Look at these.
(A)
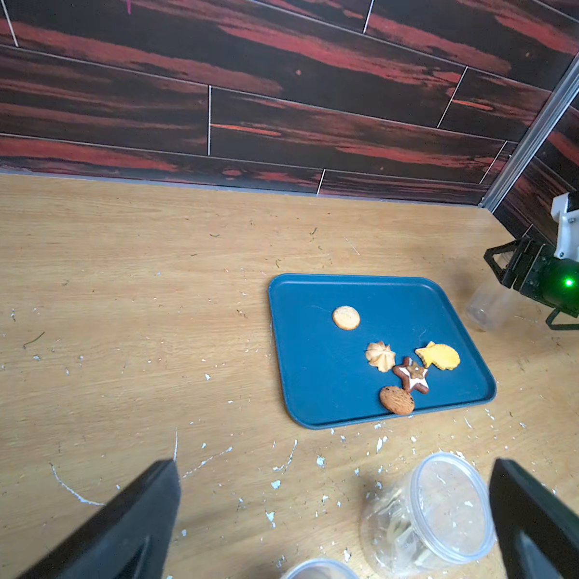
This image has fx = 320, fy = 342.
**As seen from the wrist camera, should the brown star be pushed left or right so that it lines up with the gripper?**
Left.

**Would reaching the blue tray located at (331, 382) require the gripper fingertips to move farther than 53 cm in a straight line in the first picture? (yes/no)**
No.

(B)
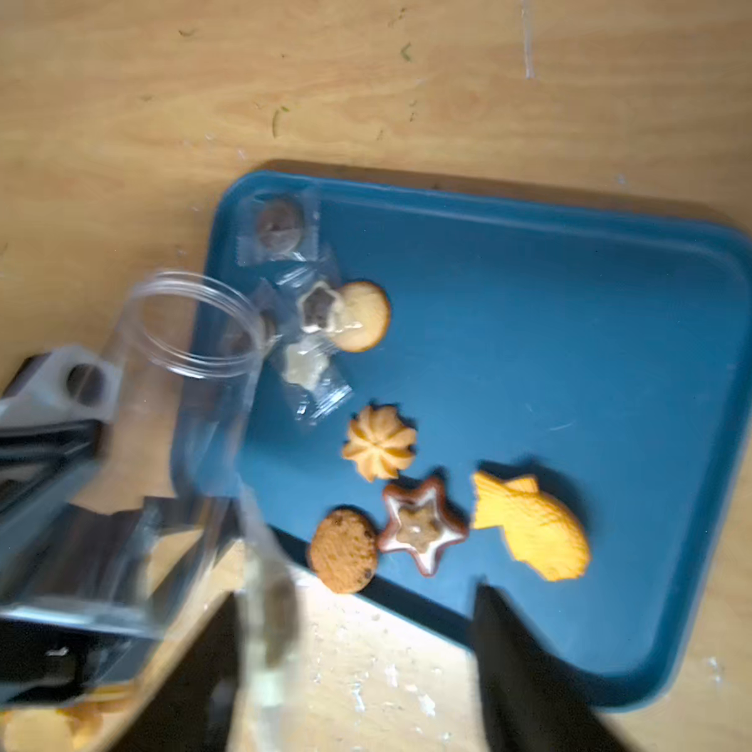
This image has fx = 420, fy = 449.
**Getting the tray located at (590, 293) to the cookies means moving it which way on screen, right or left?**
Left.

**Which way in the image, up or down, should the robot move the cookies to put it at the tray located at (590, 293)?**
Up.

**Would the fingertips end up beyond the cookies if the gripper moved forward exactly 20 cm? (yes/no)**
Yes.

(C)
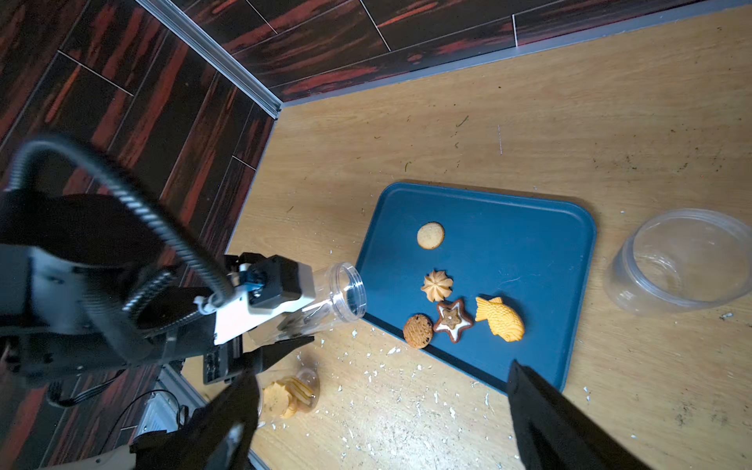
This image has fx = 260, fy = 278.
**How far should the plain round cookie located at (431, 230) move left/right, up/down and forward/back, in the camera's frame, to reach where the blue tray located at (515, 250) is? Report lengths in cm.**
Right: 9.5 cm, then down: 2.4 cm, then back: 6.0 cm.

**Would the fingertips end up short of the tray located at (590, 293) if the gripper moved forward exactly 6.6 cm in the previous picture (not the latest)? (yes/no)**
Yes.

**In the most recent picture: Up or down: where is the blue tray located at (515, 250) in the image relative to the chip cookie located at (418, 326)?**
Up.

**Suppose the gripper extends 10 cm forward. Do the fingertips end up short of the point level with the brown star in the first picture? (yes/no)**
Yes.

